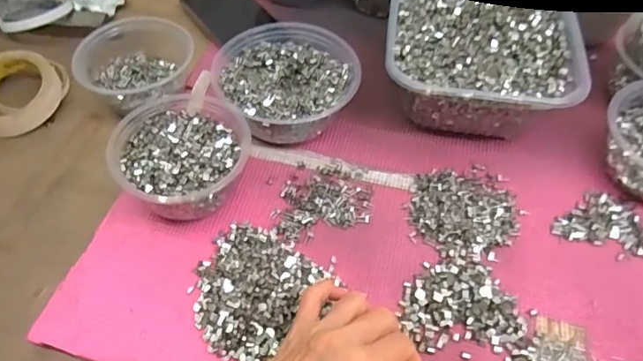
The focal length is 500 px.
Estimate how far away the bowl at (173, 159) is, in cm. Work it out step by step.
Endpoints: (106, 152), (250, 152)
Actual size ≈ 12.7 cm
Size in pixels = 250 - 106 = 144 px
Distance from the camera = focal length * actual size / size in pixels = 500 * 12.7 / 144 = 44.1 cm
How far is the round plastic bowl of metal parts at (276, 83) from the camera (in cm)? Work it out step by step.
Endpoints: (211, 81), (361, 81)
Actual size ≈ 14.8 cm
Size in pixels = 361 - 211 = 150 px
Distance from the camera = focal length * actual size / size in pixels = 500 * 14.8 / 150 = 49.3 cm
